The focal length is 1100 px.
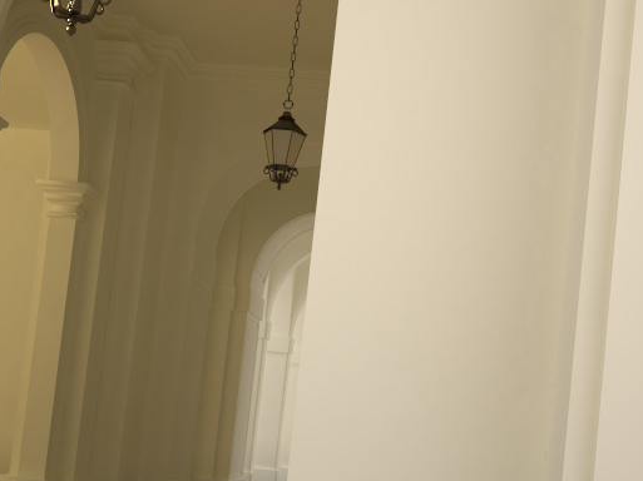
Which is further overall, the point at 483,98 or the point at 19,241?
the point at 19,241

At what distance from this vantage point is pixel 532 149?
95.7 inches

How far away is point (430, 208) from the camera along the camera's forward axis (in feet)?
7.98

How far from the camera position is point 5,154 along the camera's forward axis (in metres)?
21.4

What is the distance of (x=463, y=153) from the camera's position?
245 cm

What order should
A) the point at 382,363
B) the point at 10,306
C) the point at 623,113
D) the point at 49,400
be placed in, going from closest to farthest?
the point at 623,113
the point at 382,363
the point at 49,400
the point at 10,306

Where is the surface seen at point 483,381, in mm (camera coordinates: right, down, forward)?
(349, 304, 2348)

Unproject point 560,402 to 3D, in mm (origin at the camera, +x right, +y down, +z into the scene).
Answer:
(467, 316, 2121)

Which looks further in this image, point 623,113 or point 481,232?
point 481,232

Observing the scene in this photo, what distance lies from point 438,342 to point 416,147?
436mm

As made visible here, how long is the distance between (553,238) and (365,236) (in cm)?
41

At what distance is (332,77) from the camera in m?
2.52

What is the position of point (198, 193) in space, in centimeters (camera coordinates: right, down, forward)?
(-178, -67, 1612)

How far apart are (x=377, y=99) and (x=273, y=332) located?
27.0m

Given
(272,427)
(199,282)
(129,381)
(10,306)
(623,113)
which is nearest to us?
(623,113)

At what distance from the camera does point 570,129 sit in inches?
95.7

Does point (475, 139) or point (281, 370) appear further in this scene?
point (281, 370)

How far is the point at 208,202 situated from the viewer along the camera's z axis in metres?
16.3

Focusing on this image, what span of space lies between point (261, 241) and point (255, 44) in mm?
5865

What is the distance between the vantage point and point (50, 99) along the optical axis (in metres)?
13.9

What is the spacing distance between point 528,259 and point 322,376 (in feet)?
1.68

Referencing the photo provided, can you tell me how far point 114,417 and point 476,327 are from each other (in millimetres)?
12835

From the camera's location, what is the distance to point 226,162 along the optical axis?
1617 cm
